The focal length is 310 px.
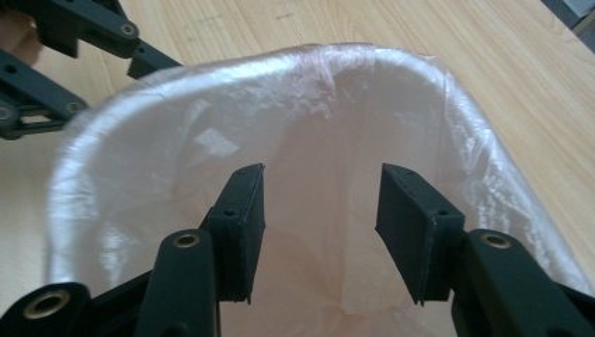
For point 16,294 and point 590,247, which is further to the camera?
point 590,247

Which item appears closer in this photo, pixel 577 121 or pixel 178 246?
pixel 178 246

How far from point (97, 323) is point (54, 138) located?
0.259 metres

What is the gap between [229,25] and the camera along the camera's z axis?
309mm

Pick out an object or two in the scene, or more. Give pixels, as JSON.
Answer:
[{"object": "bag", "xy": [337, 118]}]

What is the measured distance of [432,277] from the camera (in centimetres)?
7.0

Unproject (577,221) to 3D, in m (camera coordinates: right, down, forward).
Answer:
(0.237, 0.045, 0.256)

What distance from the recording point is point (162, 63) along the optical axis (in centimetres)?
16.5

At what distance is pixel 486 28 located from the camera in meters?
0.337

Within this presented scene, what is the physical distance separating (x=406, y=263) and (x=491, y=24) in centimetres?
37.3

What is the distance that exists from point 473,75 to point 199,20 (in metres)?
0.284

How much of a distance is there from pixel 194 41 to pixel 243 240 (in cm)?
28.2

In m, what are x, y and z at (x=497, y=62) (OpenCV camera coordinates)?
(0.211, -0.111, 0.319)

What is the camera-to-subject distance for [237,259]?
0.071m

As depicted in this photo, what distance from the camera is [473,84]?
0.998 feet

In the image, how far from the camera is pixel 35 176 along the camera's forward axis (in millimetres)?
235

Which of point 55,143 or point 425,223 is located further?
point 55,143

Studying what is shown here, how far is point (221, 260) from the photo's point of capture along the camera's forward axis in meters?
0.071
